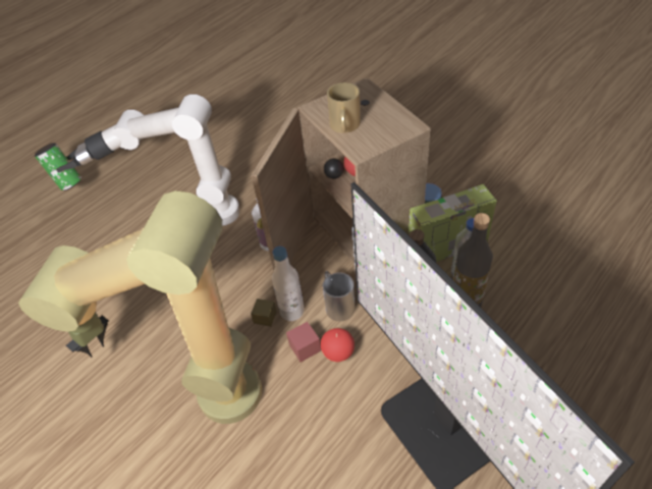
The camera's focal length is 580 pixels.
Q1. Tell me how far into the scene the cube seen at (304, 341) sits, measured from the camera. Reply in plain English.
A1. The depth is 131 cm.

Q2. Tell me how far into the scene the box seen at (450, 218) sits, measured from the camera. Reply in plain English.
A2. The depth is 138 cm.

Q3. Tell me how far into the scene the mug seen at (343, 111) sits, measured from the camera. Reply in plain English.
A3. The depth is 121 cm.

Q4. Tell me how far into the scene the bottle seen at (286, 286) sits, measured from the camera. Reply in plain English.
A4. The depth is 131 cm.

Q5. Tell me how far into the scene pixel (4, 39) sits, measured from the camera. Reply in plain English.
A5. The depth is 242 cm.

